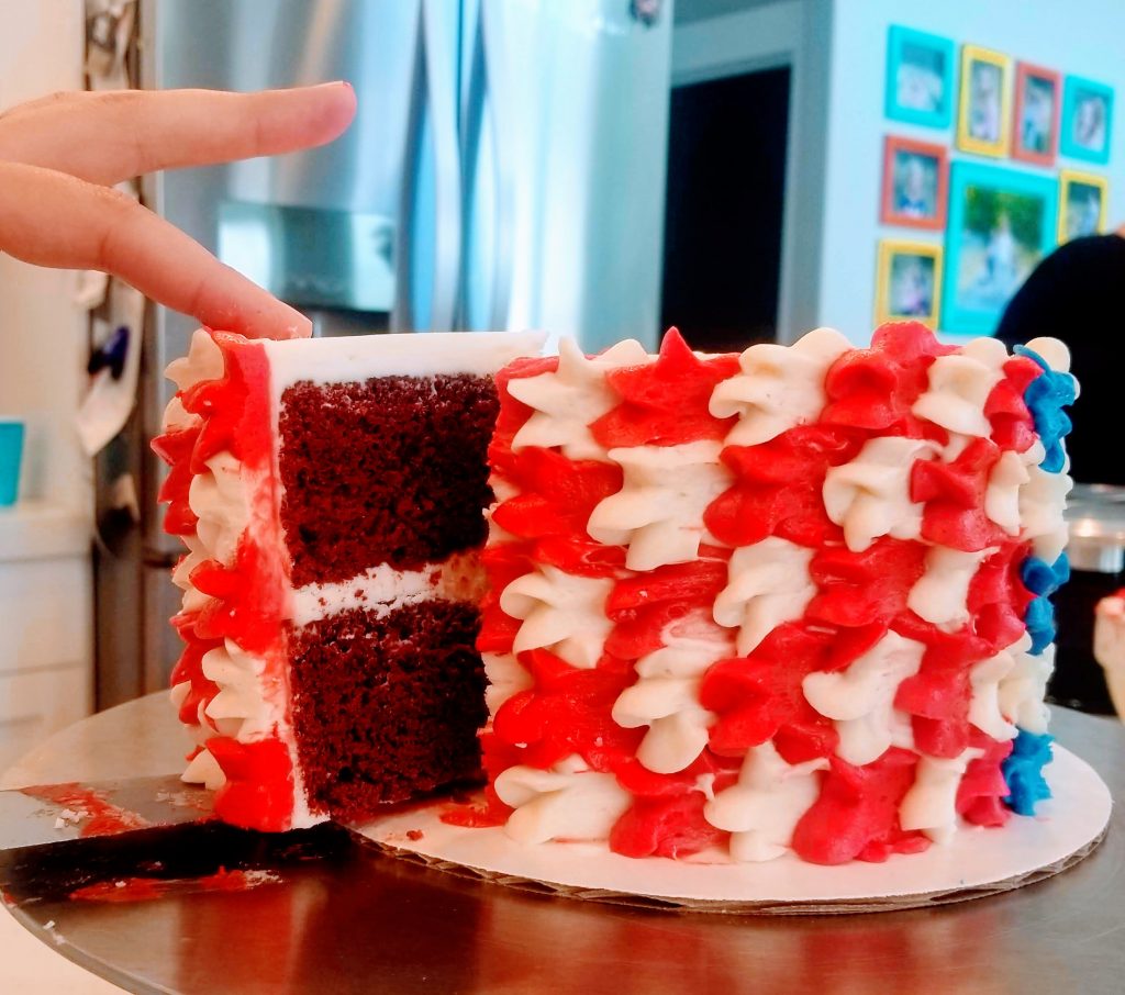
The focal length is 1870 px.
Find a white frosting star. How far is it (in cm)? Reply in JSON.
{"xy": [660, 503], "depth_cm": 48.4}
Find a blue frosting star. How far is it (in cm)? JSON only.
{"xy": [1049, 409], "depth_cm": 51.7}
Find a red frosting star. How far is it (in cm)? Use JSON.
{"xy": [782, 488], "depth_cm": 48.3}
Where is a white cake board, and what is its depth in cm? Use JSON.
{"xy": [783, 874], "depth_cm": 48.3}
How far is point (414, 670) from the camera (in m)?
0.554
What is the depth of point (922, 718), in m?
0.502
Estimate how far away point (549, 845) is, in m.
0.498
